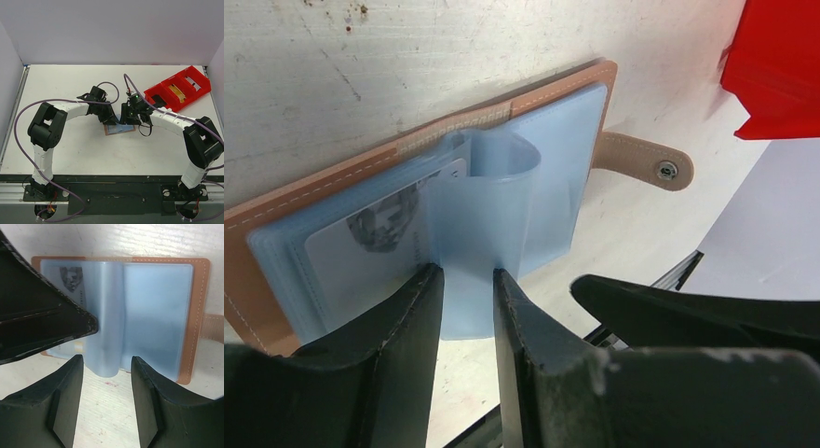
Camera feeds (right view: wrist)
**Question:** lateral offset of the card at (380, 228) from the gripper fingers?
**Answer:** Left by 2.5 centimeters

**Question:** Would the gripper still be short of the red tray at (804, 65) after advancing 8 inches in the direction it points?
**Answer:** No

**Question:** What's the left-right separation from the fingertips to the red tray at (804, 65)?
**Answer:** Right by 17.6 centimeters

